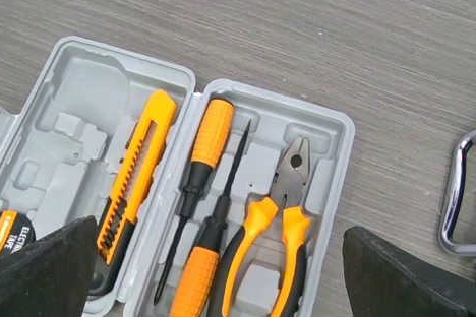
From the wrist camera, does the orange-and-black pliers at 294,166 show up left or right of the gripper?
right
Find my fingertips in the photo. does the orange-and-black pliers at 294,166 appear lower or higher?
higher
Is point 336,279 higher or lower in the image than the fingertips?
lower
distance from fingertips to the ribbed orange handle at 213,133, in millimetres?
approx. 189 mm
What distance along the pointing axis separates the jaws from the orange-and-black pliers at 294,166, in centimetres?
approx. 13.8 cm
